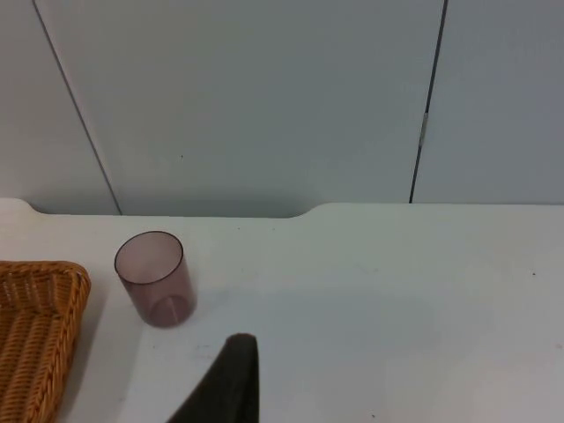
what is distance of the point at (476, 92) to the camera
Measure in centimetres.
Approx. 58.2cm.
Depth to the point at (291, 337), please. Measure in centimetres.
Approx. 57.6cm.
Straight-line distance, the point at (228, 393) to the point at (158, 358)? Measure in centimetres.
Approx. 50.3cm.
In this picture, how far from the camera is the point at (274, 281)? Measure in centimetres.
Approx. 63.1cm.
